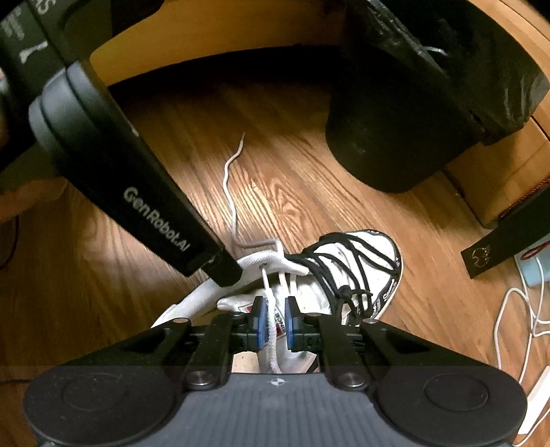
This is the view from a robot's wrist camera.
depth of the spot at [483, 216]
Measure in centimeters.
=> 38.2 cm.
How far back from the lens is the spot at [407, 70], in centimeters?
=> 17.4 cm.
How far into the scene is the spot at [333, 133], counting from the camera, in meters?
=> 0.355 m.
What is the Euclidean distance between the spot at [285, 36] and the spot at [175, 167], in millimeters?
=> 289 mm.
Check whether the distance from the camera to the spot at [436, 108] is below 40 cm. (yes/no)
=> Yes.
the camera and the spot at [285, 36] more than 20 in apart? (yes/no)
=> No.
